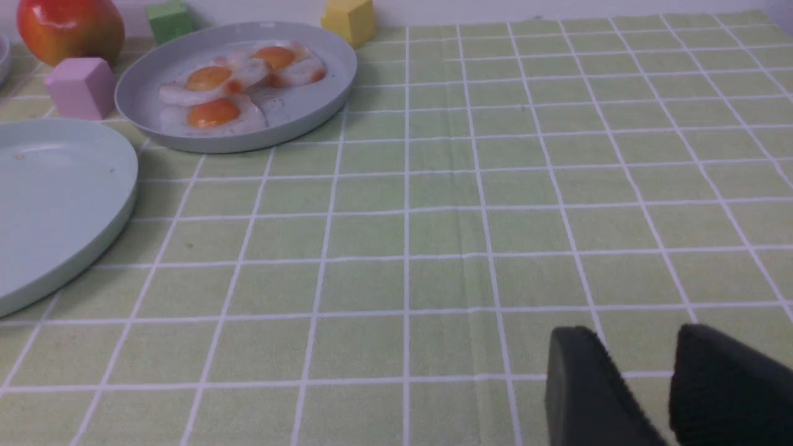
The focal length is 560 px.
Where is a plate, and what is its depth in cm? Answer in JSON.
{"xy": [315, 100], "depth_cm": 44.3}
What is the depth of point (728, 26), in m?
0.511
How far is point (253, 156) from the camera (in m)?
0.398
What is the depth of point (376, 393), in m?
0.257
